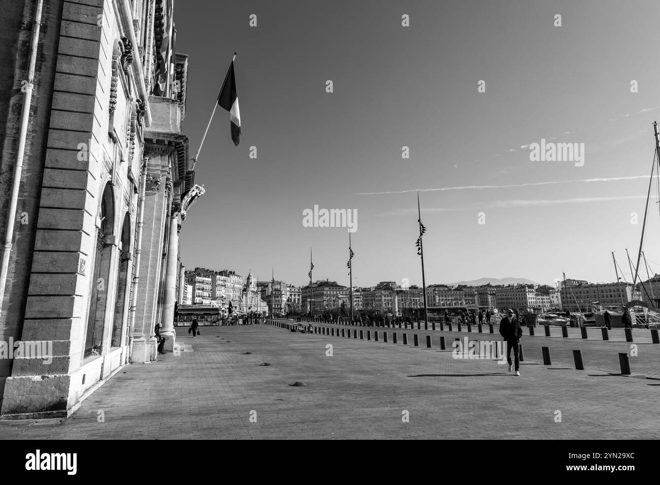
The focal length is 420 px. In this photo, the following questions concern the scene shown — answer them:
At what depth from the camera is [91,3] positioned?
30.9ft

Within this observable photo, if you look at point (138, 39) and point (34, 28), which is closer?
point (34, 28)

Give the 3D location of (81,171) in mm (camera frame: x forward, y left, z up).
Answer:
(8750, 5137, 1467)

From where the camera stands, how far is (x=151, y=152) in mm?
18688

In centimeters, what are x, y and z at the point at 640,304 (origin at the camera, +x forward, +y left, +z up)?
(3728, -2744, -549)

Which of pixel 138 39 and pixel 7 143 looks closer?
pixel 7 143

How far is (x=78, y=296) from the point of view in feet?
28.3

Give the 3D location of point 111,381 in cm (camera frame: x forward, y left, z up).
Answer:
(1209, 624, -399)

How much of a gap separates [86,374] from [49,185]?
13.8 feet

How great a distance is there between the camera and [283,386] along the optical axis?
36.8 feet

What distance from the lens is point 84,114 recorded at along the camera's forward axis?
8953 mm

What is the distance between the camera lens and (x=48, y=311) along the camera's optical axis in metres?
8.19

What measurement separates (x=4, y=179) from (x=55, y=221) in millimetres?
1204

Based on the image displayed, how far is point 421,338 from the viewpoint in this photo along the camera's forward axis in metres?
30.5

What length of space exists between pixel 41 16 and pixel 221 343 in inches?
907

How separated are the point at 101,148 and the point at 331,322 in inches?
2561

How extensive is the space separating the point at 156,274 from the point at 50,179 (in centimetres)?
1113

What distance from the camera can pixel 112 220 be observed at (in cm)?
1273

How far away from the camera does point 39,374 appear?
25.8 ft

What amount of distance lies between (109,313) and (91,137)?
6.34m

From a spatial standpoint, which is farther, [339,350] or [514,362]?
[339,350]
